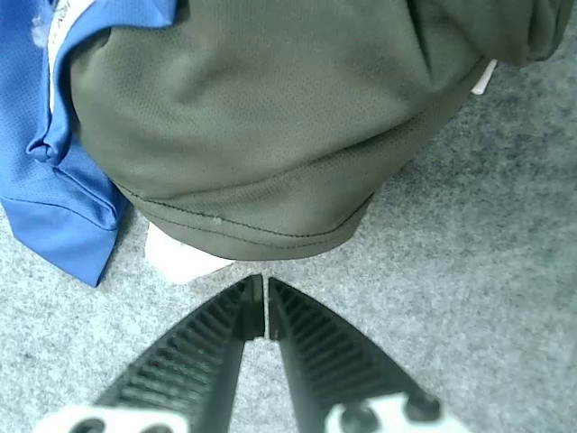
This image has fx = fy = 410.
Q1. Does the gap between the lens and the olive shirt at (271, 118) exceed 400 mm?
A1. no

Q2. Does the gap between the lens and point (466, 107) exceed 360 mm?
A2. no

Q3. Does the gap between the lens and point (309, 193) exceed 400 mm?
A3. no

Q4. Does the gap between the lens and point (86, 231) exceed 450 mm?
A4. no

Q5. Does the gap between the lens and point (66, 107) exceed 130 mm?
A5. yes

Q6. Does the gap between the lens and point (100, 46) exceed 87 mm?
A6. yes

